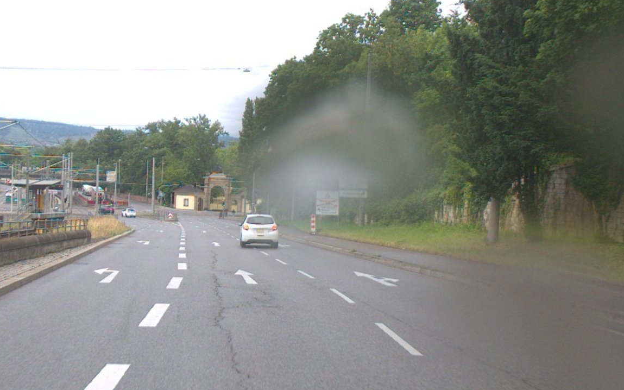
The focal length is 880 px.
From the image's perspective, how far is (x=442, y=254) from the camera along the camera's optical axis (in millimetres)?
29136

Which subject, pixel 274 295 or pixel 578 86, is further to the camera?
pixel 578 86

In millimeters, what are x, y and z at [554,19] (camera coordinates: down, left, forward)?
(-5167, -7453, 27750)

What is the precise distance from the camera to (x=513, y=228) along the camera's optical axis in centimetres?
3738

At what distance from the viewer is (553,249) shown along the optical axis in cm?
2750

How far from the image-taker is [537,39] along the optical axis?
3052cm

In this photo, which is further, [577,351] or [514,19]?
[514,19]

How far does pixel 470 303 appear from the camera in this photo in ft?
49.7

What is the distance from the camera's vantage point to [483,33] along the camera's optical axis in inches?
1229

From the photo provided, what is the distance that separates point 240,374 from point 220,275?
1216cm

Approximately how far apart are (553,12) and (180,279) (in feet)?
49.9

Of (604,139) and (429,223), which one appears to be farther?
(429,223)

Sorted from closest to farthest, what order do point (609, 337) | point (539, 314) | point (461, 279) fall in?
point (609, 337) → point (539, 314) → point (461, 279)

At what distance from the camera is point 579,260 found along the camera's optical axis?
23495 mm

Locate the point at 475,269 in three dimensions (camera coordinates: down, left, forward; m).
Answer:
(1.78, -4.09, 22.31)

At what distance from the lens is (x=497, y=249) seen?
29.2m

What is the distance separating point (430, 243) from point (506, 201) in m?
6.66

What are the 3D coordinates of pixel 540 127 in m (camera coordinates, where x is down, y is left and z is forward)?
(-1.93, -6.92, 27.20)

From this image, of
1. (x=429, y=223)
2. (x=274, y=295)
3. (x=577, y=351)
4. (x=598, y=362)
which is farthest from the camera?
(x=429, y=223)

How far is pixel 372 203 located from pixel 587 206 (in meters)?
33.5

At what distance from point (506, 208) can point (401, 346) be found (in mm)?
29644

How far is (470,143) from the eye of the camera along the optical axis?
31776mm

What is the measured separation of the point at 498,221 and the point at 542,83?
8.09m
